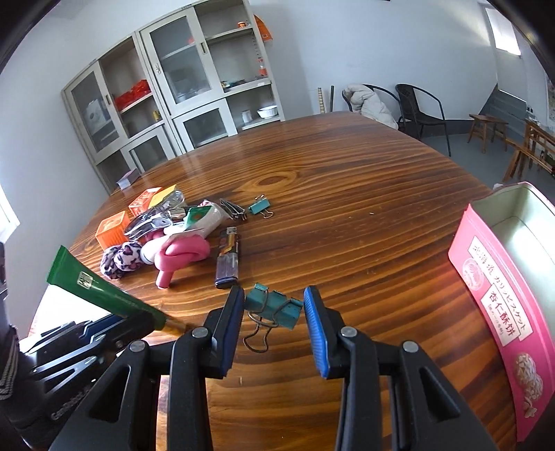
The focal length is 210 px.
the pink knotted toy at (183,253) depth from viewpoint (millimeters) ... 204
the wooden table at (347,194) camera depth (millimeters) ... 262
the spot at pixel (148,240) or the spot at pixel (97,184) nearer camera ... spot at pixel (148,240)
